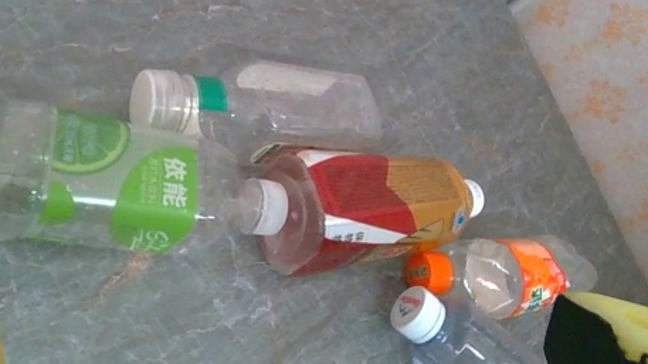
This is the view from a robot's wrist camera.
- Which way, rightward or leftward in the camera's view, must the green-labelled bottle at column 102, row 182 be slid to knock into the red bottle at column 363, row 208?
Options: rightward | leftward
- rightward
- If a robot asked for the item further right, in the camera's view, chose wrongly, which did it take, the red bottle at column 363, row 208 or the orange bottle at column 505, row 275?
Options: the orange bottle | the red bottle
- the red bottle
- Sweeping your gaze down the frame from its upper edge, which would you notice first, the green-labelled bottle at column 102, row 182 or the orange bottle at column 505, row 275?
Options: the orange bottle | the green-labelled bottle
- the green-labelled bottle
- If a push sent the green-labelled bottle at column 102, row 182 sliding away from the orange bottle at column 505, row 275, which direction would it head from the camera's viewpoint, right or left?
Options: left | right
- left
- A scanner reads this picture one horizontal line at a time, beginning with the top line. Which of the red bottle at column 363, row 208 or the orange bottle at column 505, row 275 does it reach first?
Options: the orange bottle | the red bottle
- the red bottle
